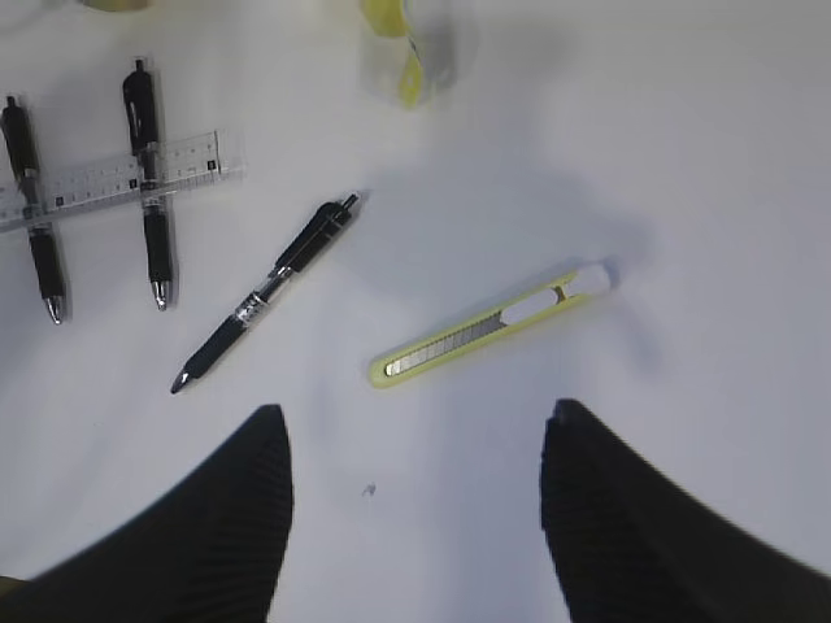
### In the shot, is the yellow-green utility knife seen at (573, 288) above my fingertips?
yes

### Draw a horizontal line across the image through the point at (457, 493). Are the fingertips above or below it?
above

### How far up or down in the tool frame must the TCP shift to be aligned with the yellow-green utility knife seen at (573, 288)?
5.0 cm down

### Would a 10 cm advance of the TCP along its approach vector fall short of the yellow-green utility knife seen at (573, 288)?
yes

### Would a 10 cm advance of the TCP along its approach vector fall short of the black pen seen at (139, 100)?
yes

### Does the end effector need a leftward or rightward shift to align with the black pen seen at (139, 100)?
left

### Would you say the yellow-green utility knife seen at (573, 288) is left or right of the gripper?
right

